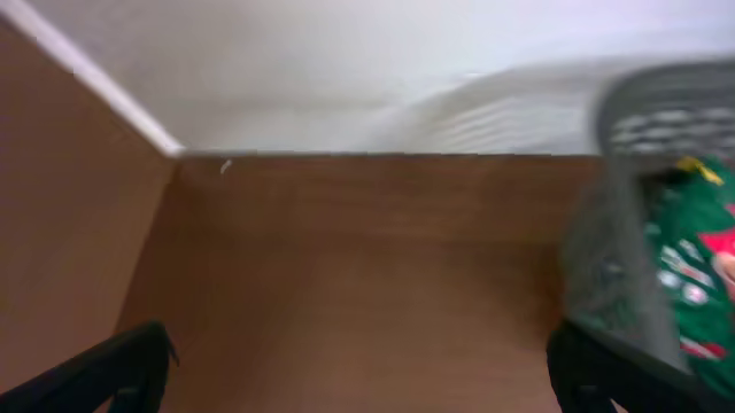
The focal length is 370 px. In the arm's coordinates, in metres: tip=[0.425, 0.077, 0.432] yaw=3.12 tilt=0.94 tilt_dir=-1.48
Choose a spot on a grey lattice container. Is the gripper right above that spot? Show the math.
Grey lattice container: pixel (664, 119)
Spot straight below the gripper: (418, 385)
Offset right in the image ≈ 0.241 m
Offset up in the image ≈ 0.210 m
Image right, in the arm's axes = (cos(yaw), sin(yaw)) = (cos(3.12), sin(3.12)) = (-1.000, 0.022)
Image up, in the arm's axes = (-sin(yaw), cos(yaw)) = (-0.022, -1.000)
Move = offset right × image right + offset up × image up = 0.241 × (-1.000, 0.022) + 0.210 × (-0.022, -1.000) = (-0.246, -0.205) m
New position = tip + move = (0.425, 0.077) + (-0.246, -0.205) = (0.179, -0.128) m
Distance to move = √((-0.246)² + (-0.205)²) = 0.320 m
Lined up (within 0.02 m)? 0.320 ≥ 0.02, so no
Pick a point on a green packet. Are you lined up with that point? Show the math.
Green packet: pixel (690, 228)
Spot straight below the gripper: (418, 385)
Offset right in the image ≈ 0.282 m
Offset up in the image ≈ 0.135 m
Image right, in the arm's axes = (cos(yaw), sin(yaw)) = (cos(3.12), sin(3.12)) = (-1.000, 0.022)
Image up, in the arm's axes = (-sin(yaw), cos(yaw)) = (-0.022, -1.000)
Move = offset right × image right + offset up × image up = 0.282 × (-1.000, 0.022) + 0.135 × (-0.022, -1.000) = (-0.285, -0.129) m
New position = tip + move = (0.425, 0.077) + (-0.285, -0.129) = (0.140, -0.052) m
Distance to move = √((-0.285)² + (-0.129)²) = 0.313 m
Lined up (within 0.02 m)? 0.313 ≥ 0.02, so no
